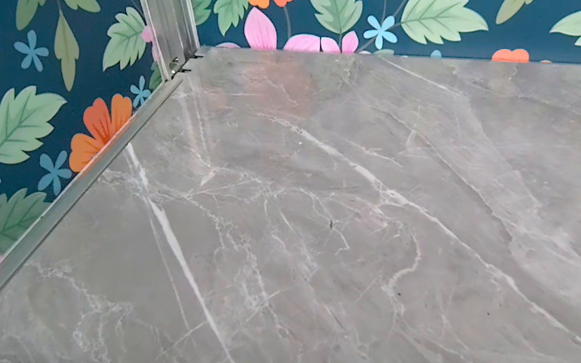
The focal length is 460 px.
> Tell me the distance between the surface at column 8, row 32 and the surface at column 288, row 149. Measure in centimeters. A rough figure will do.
22 centimeters.
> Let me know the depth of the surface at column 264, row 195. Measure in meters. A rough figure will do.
0.30 meters.
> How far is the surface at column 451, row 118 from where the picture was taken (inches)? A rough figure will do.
13 inches.
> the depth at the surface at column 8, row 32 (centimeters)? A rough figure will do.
34 centimeters.
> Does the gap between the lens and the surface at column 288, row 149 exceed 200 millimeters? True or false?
True.
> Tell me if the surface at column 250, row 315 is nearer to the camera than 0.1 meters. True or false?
False.
